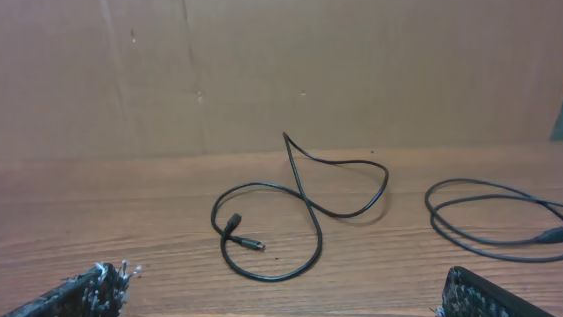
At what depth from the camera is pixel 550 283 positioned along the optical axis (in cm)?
30.7

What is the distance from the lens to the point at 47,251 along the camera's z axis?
0.403 metres

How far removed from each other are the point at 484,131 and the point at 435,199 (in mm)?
253

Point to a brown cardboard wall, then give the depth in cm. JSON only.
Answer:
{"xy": [269, 54], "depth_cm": 56.9}

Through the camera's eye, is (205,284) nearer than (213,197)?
Yes

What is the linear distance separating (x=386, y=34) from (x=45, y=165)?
69.5 centimetres

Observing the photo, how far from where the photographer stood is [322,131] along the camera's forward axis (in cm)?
61.9

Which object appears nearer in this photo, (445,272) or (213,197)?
(445,272)

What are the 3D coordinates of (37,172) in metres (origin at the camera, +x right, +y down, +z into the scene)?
(-0.463, 0.027, 0.618)

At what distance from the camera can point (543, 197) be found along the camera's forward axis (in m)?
0.439

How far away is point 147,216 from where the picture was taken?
1.503 feet

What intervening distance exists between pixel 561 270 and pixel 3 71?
34.98 inches

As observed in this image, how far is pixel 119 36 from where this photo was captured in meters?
0.569

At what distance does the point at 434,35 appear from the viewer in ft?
1.781

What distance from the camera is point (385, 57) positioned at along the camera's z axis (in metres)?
0.561

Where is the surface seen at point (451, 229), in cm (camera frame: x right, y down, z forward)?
(20.7, 8.7, 38.9)

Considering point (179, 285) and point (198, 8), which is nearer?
point (179, 285)

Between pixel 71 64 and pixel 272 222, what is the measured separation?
1.566 ft
